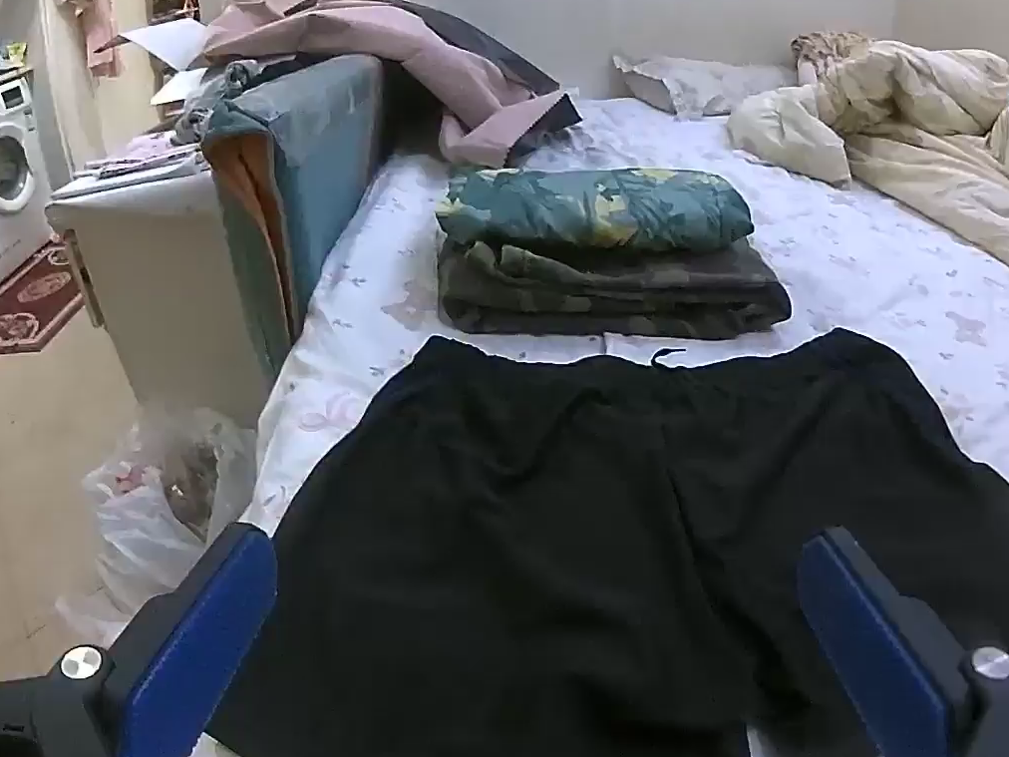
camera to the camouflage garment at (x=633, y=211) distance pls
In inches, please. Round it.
about 22 inches
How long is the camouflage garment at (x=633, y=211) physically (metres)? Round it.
about 0.30 metres
